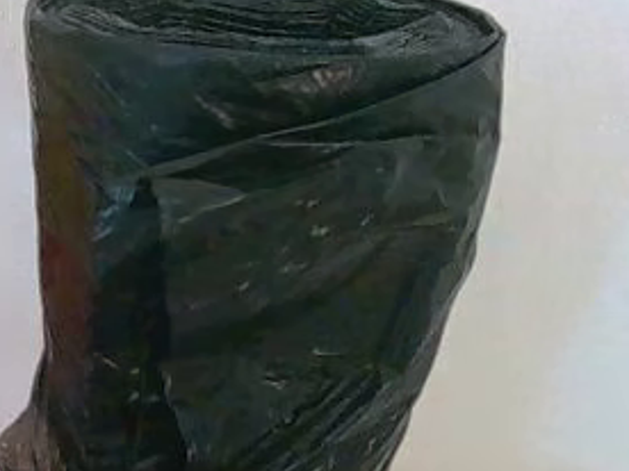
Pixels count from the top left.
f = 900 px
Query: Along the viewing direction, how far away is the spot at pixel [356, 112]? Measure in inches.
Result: 3.5 inches.
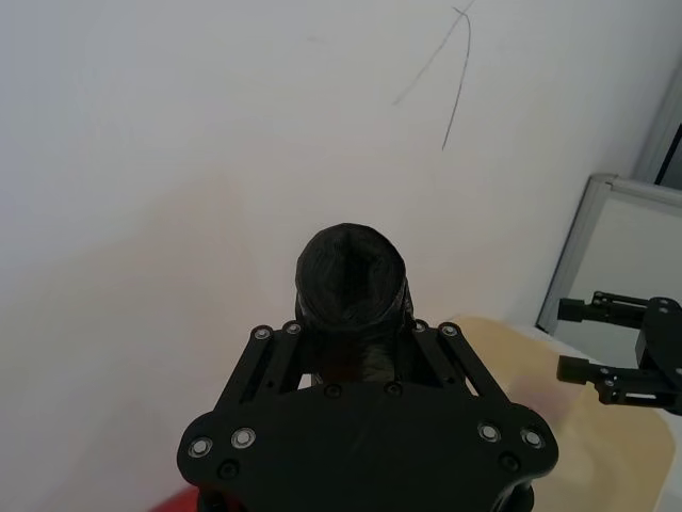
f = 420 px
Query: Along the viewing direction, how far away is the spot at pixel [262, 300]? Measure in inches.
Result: 11.6 inches.
